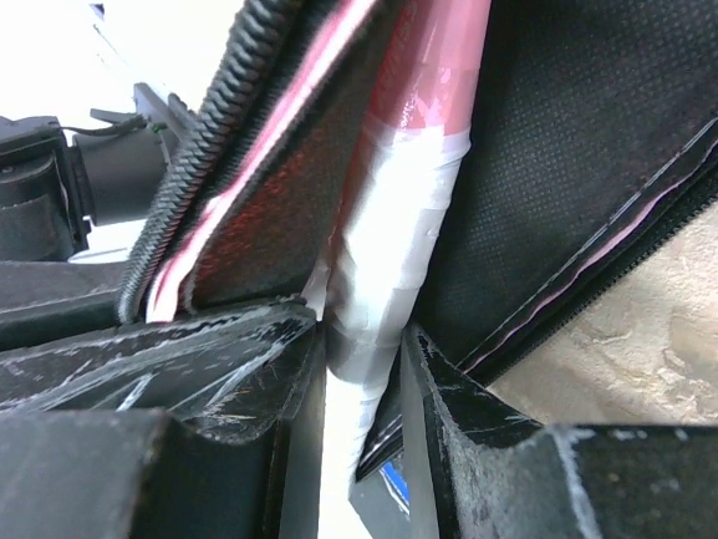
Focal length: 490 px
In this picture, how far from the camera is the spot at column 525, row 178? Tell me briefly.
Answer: Approximately 11.1 cm.
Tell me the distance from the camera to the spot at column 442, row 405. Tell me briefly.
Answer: Its depth is about 8.3 cm.
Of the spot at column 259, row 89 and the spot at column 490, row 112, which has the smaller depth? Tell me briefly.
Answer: The spot at column 259, row 89 is in front.
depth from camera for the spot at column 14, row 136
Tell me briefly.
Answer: 26.8 cm or so.
